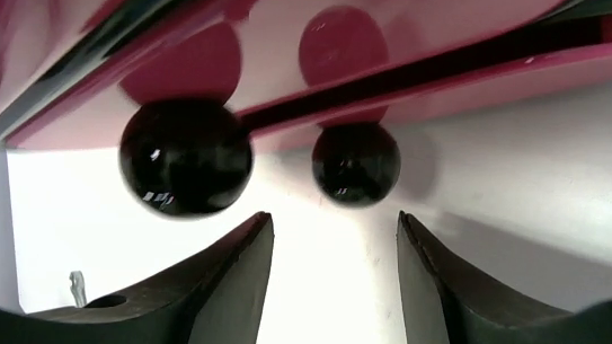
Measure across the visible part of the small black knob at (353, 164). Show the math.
True size ≈ 2.9 cm
Edge pixels: (312, 164), (400, 164)
Size in pixels = 400 - 312 = 88 px
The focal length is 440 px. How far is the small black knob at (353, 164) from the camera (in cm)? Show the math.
Depth = focal length * true size / size in pixels = 440 * 2.9 / 88 = 14.5 cm
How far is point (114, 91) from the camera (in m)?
0.097
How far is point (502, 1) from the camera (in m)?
0.071
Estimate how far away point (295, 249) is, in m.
0.226
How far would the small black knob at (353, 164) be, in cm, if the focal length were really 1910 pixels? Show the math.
Depth = focal length * true size / size in pixels = 1910 * 2.9 / 88 = 62.9 cm
